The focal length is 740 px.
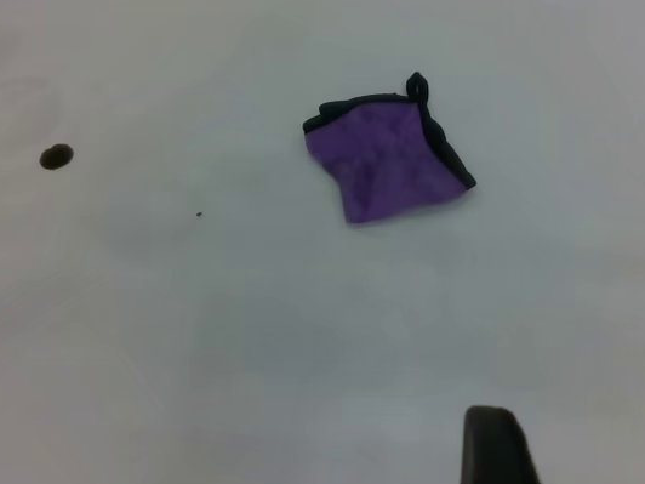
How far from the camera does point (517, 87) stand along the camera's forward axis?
63.6cm

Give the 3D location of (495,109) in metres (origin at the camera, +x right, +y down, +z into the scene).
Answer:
(0.146, -0.112, 0.624)

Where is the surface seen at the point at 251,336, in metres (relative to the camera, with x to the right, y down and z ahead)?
(-0.051, 0.068, 0.528)

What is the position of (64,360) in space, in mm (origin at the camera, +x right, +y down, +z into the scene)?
(-184, 85, 532)

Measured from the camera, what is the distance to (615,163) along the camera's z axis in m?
0.582

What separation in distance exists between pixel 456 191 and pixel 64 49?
405mm

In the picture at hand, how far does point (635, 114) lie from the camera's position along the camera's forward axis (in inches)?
23.88

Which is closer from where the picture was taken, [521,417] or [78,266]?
[521,417]

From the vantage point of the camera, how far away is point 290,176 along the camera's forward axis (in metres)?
0.606

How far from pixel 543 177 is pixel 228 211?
0.823 ft

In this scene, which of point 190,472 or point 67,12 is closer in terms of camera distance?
point 190,472

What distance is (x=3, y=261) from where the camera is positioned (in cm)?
58.6

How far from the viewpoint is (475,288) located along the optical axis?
532 millimetres

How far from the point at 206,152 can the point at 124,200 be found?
7.9cm

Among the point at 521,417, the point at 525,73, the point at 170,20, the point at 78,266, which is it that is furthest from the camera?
the point at 170,20

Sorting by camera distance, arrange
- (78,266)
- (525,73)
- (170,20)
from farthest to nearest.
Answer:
(170,20) → (525,73) → (78,266)

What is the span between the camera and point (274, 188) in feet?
1.970

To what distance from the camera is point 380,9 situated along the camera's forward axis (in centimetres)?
70.8

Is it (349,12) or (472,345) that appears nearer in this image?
(472,345)

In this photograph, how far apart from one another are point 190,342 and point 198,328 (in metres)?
0.012

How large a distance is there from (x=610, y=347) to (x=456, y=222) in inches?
5.64

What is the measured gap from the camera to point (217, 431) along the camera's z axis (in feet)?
1.612

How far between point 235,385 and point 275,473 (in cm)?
6.9
